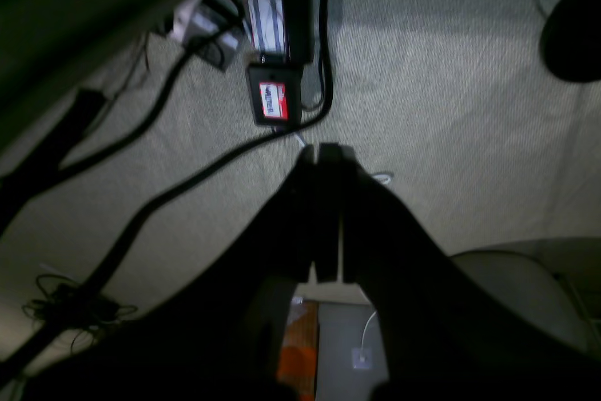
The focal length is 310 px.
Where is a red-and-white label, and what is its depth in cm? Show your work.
Location: (272, 89)
Endpoints: (271, 82), (275, 118)
Size in pixels = √((275 − 271)² + (118 − 82)²) = 36 px
Real size ≈ 6.7 cm
Depth = focal length × real size ÷ size in pixels = 310 × 6.7 ÷ 36 = 57.7 cm
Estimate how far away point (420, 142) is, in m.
0.720
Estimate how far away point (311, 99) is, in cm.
65.1
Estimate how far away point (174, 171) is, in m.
0.856
